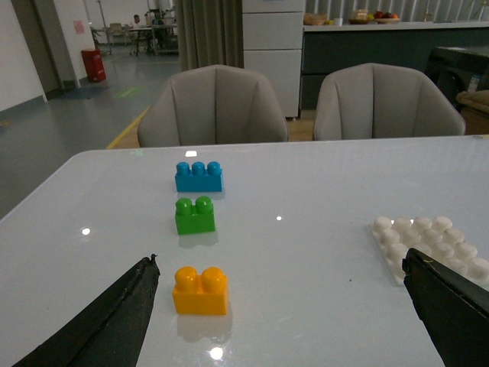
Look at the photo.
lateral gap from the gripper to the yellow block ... 0.062 m left
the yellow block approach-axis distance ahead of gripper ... 0.179 m
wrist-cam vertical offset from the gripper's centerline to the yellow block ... 0.222 m down
